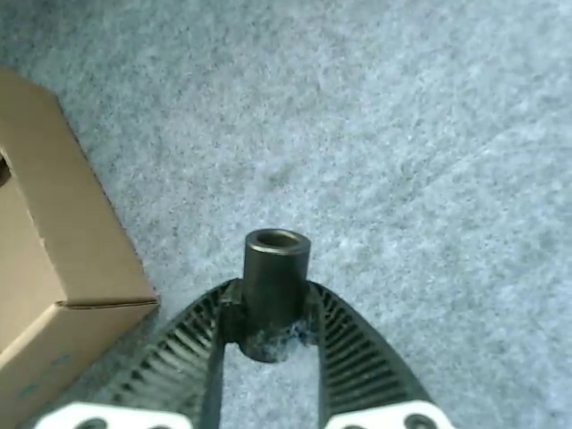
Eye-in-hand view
Could you estimate how far the black sleeve seen at <274, 273> is from the camera?
The depth is 10.6 cm.
Say which is more distant from the camera: the surface at <115, 214> or the surface at <8, 190>.
The surface at <8, 190> is the more distant one.
What depth does the camera see the surface at <123, 58> at?
Looks like 21.8 cm.
Is the surface at <421, 367> less than 9.7 cm away from where the picture was taken? (yes/no)
No
